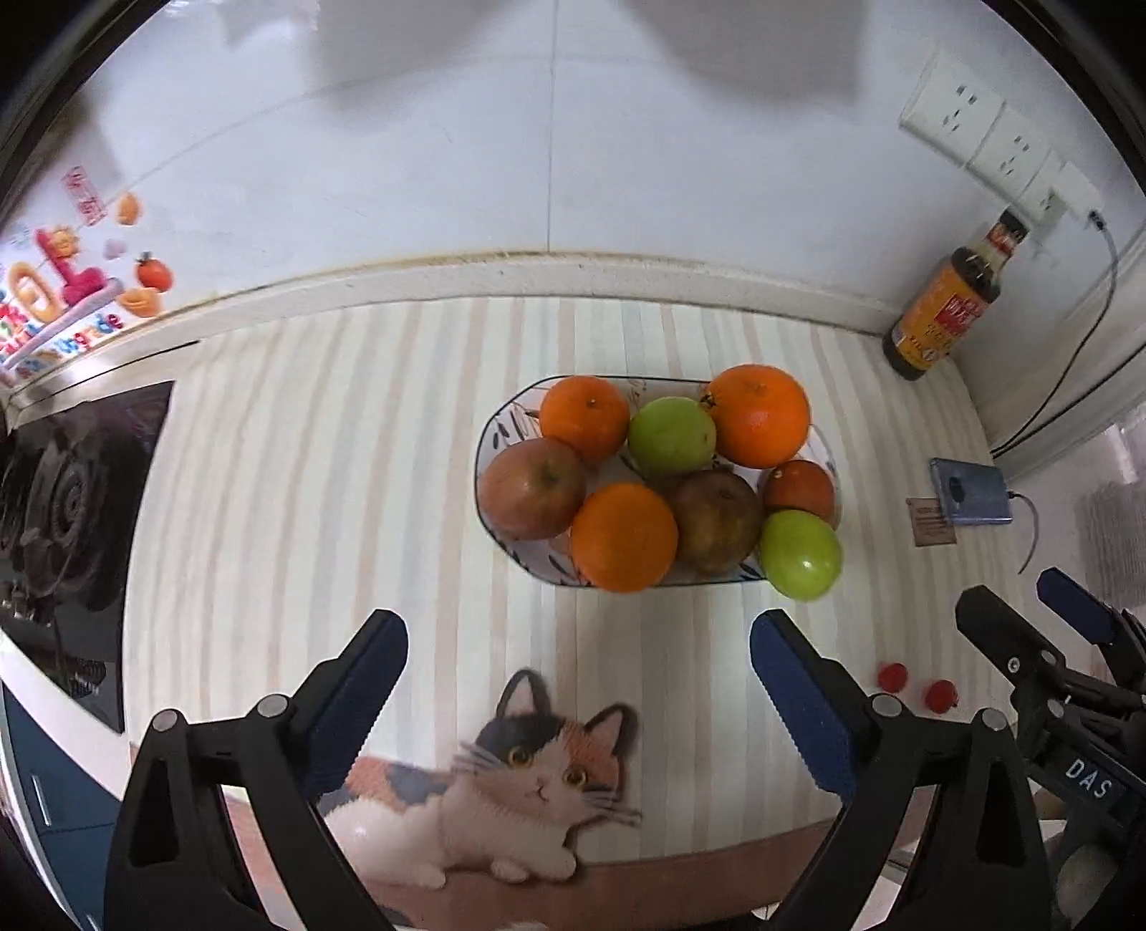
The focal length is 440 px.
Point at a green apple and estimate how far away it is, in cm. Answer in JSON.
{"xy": [801, 557], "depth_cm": 23.9}
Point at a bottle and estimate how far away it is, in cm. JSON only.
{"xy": [929, 334], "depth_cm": 33.2}
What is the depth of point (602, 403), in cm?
29.0
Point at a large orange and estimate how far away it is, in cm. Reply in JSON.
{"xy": [622, 538], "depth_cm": 23.9}
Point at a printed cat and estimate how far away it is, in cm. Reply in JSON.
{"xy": [538, 774], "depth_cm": 25.0}
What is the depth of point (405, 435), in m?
0.334
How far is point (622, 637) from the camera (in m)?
0.289
